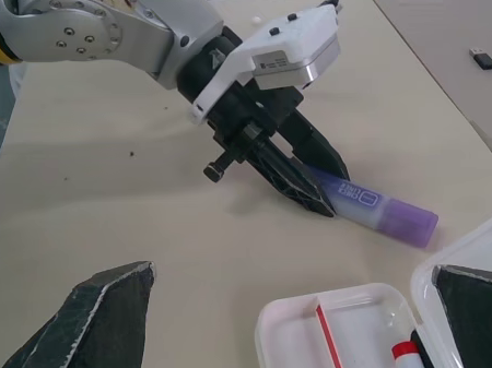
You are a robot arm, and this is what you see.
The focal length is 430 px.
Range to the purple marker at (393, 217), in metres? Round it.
0.30 metres.
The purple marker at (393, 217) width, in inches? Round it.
1 inch.
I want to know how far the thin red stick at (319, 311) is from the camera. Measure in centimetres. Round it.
26 centimetres.
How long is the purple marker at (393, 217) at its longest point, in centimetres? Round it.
8 centimetres.
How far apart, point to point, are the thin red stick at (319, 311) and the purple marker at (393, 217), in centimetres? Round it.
9 centimetres.
